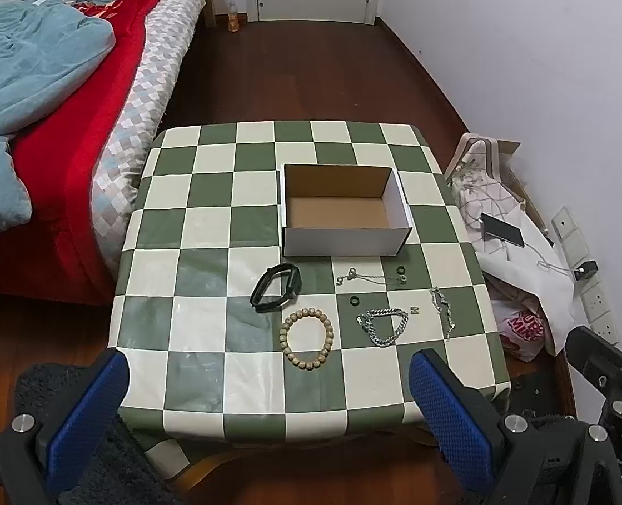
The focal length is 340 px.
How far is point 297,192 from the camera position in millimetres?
550

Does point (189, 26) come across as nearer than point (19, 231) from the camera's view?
No

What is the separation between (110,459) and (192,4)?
1.59m

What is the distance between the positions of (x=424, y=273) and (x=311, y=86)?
1.34 metres

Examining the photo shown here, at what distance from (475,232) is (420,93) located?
1.07m

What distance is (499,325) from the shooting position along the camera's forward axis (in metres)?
0.83

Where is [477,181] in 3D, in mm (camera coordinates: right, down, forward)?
(532, -218, 972)

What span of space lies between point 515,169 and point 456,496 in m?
1.06

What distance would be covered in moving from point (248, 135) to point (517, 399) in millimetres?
991

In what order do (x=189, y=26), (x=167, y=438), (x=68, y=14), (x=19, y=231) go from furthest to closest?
(x=189, y=26)
(x=68, y=14)
(x=19, y=231)
(x=167, y=438)

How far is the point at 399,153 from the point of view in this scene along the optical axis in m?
0.65

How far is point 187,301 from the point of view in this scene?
1.451 feet

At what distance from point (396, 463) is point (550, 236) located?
80.8cm

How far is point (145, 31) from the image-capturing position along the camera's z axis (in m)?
0.87

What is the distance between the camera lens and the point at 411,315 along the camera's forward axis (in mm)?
464

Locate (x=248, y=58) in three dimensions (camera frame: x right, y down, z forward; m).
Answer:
(-0.320, -1.091, 1.670)

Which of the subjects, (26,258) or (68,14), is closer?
(26,258)

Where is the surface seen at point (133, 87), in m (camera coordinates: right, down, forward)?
(-0.429, -0.417, 0.693)

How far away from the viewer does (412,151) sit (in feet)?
2.14

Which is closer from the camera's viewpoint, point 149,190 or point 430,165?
point 149,190

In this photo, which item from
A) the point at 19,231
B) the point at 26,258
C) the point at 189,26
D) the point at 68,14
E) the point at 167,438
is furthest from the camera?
the point at 189,26

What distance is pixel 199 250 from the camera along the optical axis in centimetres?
48.7

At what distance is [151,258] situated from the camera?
47.1 cm
